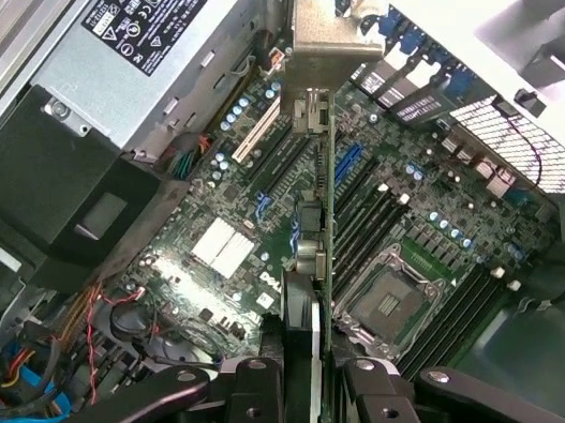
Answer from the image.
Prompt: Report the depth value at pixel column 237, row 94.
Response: Roughly 38.5 centimeters

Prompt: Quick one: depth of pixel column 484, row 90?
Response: Roughly 27.5 centimeters

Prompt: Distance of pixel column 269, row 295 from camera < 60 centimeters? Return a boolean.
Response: True

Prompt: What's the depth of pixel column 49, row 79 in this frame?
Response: Roughly 24.1 centimeters

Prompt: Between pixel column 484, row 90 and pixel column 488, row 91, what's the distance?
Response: Roughly 0.3 centimeters

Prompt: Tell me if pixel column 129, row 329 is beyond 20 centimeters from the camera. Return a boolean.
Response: True

